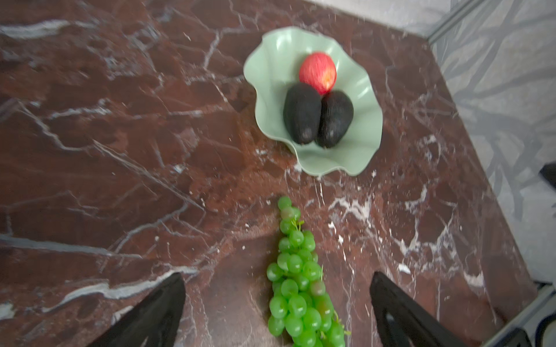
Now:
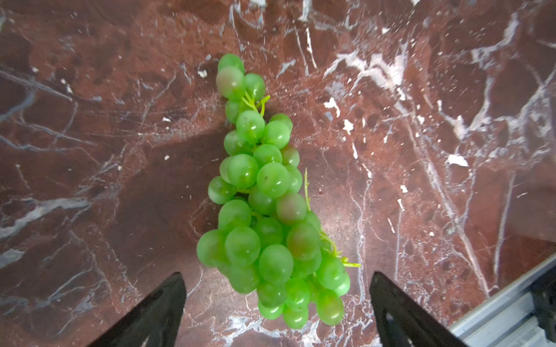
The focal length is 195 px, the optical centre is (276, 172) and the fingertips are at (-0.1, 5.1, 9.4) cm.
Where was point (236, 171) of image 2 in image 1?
[293, 264]
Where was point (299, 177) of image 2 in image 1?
[320, 270]
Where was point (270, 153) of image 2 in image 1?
[307, 255]
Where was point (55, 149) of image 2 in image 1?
[188, 236]
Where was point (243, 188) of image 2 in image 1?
[293, 273]
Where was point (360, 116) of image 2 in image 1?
[347, 234]
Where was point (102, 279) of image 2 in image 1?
[192, 326]
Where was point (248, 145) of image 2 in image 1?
[293, 248]
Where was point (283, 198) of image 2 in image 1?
[314, 282]
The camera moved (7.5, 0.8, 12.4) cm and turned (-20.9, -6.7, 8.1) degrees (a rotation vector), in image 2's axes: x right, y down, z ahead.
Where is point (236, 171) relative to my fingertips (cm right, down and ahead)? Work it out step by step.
In image 1: (293, 264)
Lens distortion: small
With the camera's turn undone = (293, 264) rotated by (20.9, 6.7, -8.1) degrees = (321, 183)
Parallax in x = 321 - 236 = 85 px
Pixels from centre = 321 - 276 = 45 px
Depth = (focal length * move right - pixels from centre * move ahead) / parallax = (195 * 7.5 - 45 * 12.4) / 85 = (1462.5 - 558) / 85 = 904.5 / 85 = 10.6 cm
Right of the camera = (x - centre x) * depth / focal length = (236 - 276) * 10.6 / 195 = -2.2 cm
Down from the camera = (y - centre y) * depth / focal length = (171 - 172) * 10.6 / 195 = -0.1 cm
Offset = (right, down, depth) - fingertips = (-2.2, -0.1, 10.6) - (-0.1, 5.1, 9.4) = (-2.1, -5.2, 1.2) cm
Between the fingers? no
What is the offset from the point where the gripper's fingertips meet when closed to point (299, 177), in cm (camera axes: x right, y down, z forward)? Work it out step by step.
In image 1: (320, 270)
Lens distortion: small
With the camera's turn undone = (320, 270) rotated by (20.9, 6.7, -8.1) degrees = (347, 186)
Parallax in x = 347 - 299 = 48 px
Pixels from centre = 347 - 276 = 71 px
Depth = (focal length * move right - pixels from centre * move ahead) / parallax = (195 * 7.5 - 71 * 12.4) / 48 = (1462.5 - 880.4) / 48 = 582.1 / 48 = 12.1 cm
Right of the camera = (x - centre x) * depth / focal length = (299 - 276) * 12.1 / 195 = 1.4 cm
Down from the camera = (y - centre y) * depth / focal length = (177 - 172) * 12.1 / 195 = 0.3 cm
Offset = (right, down, depth) - fingertips = (1.4, 0.3, 12.1) - (-0.1, 5.1, 9.4) = (1.5, -4.8, 2.7) cm
Between the fingers? no
